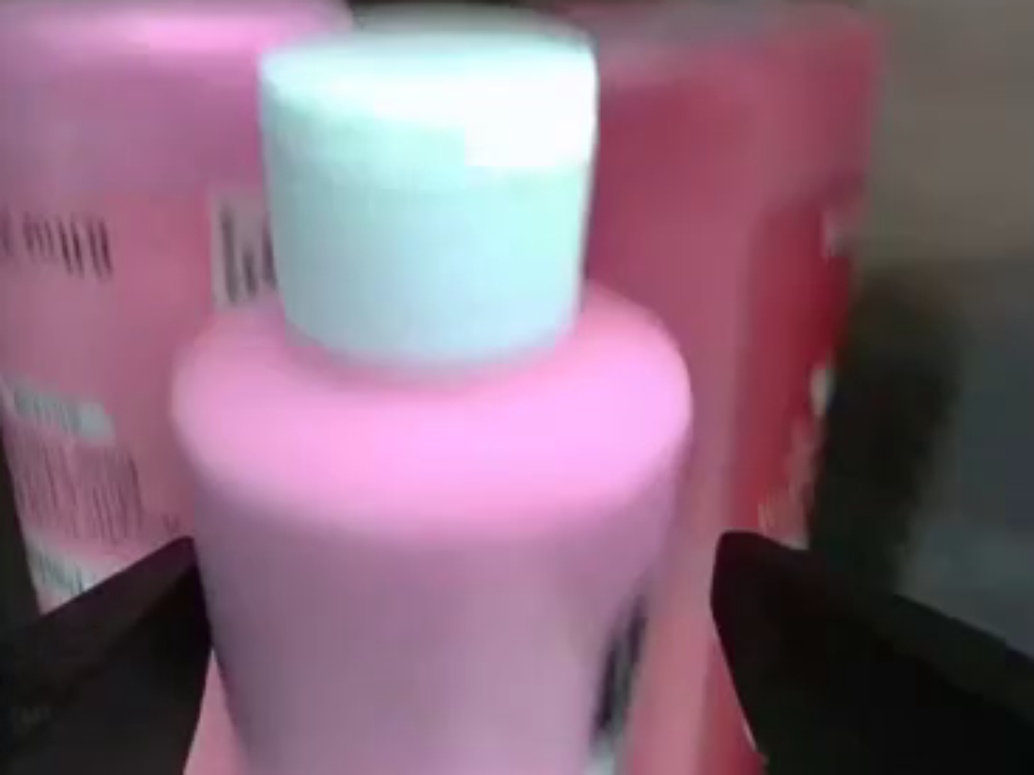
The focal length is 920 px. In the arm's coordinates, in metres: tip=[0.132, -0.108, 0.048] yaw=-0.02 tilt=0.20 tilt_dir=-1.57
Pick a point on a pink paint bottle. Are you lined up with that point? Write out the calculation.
Pink paint bottle: at (426, 517)
Spot straight below the gripper: (440, 344)
Gap right in the picture: about -0.007 m
Gap up in the picture: about 0.030 m (as if seen from straight overhead; perspective puts the point's pixel below the landing spot)
Picture right, in the arm's axes = (cos(yaw), sin(yaw)) = (cos(-0.02), sin(-0.02)) = (1.000, -0.020)
Picture up, in the arm's axes = (-sin(yaw), cos(yaw)) = (0.020, 1.000)
Move = gap right * picture right + gap up * picture up = -0.007 * (1.000, -0.020) + 0.030 * (0.020, 1.000) = (-0.006, 0.030) m
Goal = tip + move = (0.132, -0.108) + (-0.006, 0.030) = (0.126, -0.078) m
Distance to move = sqrt((-0.006)^2 + 0.030^2) = 0.031 m
Lined up (within 0.02 m)? 0.031 >= 0.02, so no
